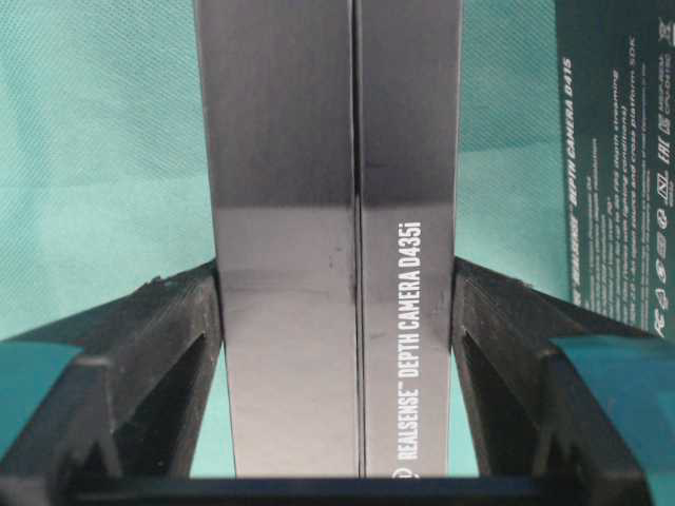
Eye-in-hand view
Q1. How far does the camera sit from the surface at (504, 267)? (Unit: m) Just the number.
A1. 0.262

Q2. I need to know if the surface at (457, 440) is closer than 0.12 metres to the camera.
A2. nope

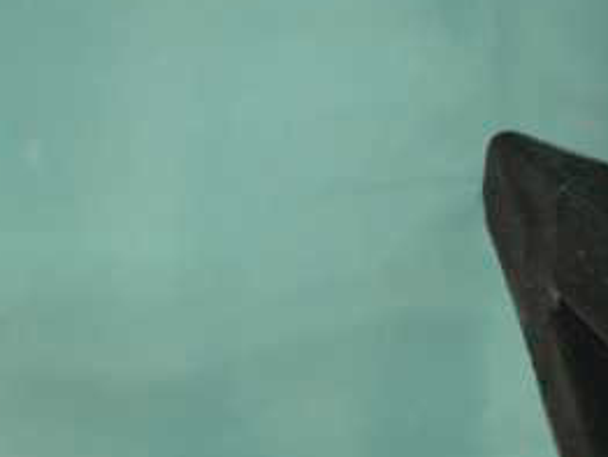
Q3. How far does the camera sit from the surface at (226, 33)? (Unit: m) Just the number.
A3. 0.421

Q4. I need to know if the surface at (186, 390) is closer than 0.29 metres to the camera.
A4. nope

